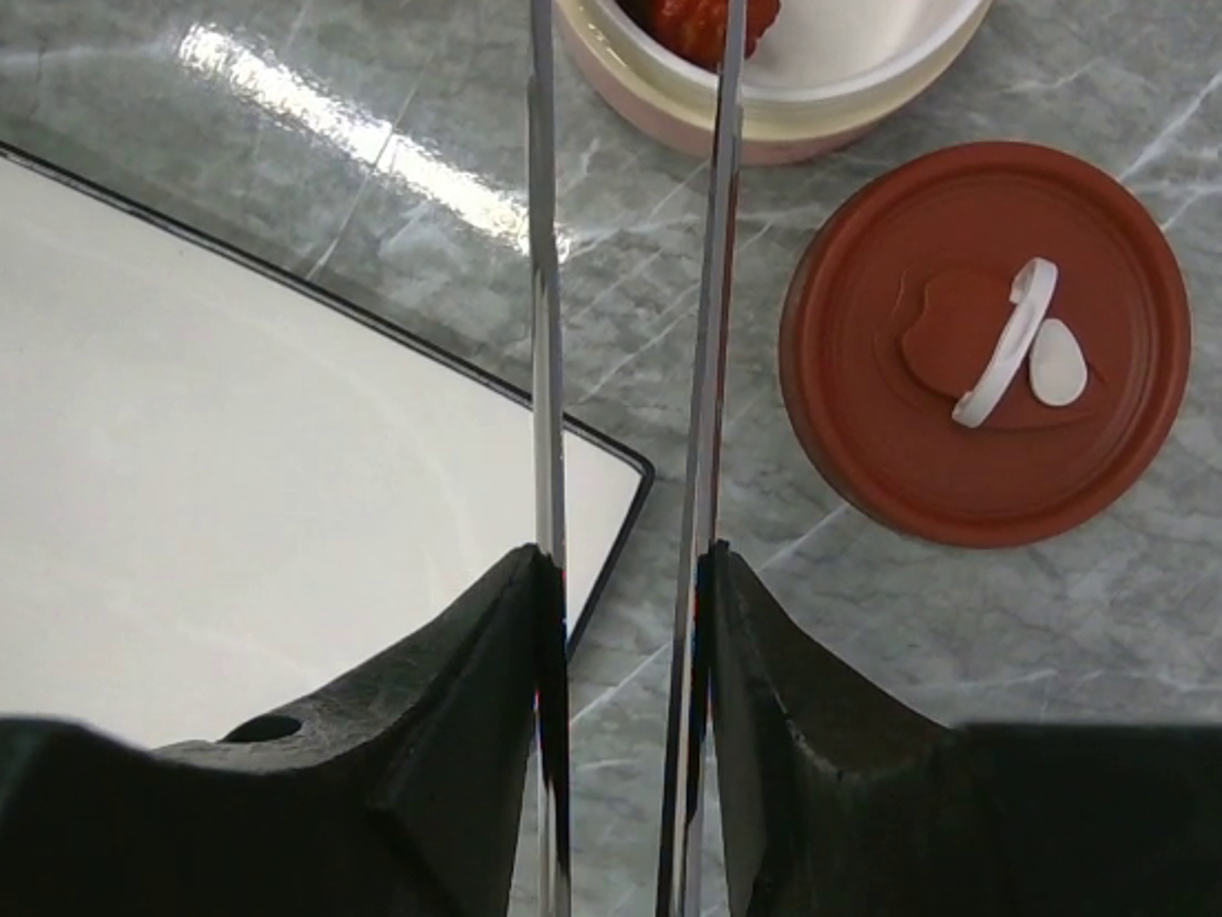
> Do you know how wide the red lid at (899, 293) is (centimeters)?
11.5cm
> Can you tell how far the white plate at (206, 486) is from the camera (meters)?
0.246m
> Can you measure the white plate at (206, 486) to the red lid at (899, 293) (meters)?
0.202m
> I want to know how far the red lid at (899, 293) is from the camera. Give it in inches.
9.6in
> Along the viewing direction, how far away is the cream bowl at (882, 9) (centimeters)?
23.5cm
